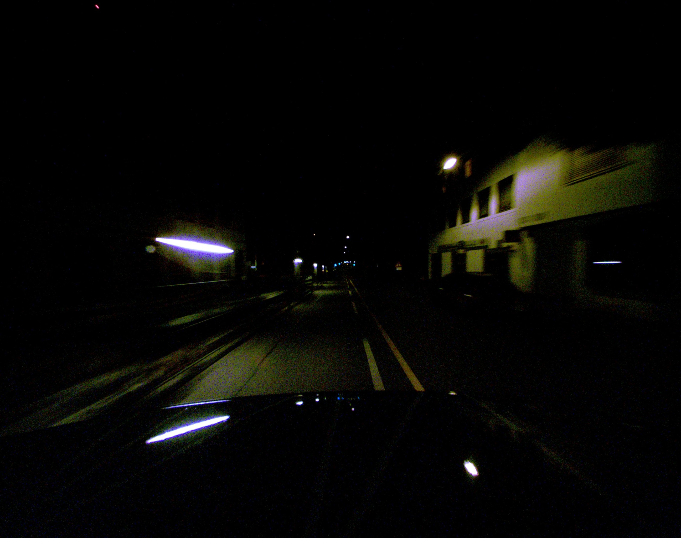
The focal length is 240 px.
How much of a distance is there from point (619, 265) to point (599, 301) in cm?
125

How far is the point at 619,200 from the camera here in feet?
21.5

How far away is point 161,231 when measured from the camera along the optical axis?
1608 centimetres

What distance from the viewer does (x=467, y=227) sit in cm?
1554

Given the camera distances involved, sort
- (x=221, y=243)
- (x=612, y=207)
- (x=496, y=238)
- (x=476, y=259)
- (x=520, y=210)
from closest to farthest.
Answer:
1. (x=612, y=207)
2. (x=520, y=210)
3. (x=496, y=238)
4. (x=476, y=259)
5. (x=221, y=243)

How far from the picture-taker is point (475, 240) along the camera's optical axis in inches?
574

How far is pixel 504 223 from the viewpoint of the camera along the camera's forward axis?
1196 cm

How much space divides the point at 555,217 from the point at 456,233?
867 cm

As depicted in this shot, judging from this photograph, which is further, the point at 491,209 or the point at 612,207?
the point at 491,209

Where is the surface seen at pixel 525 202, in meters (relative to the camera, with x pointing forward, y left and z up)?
(9.98, -7.65, 2.90)

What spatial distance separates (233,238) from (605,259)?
28043mm

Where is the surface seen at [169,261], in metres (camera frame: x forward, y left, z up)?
(16.79, 12.08, 0.71)

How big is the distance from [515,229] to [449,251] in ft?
23.2

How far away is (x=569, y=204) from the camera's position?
799cm

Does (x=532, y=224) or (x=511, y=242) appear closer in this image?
(x=532, y=224)

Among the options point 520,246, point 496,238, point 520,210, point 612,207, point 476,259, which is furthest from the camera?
point 476,259

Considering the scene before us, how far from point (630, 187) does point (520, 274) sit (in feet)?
17.1

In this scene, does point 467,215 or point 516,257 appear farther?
point 467,215

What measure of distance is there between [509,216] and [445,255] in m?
7.46

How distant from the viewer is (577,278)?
27.1ft

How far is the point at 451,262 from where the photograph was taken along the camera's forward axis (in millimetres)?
17943

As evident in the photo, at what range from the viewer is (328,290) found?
19.2m

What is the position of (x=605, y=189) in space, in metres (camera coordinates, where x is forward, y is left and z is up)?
(6.90, -7.61, 2.35)
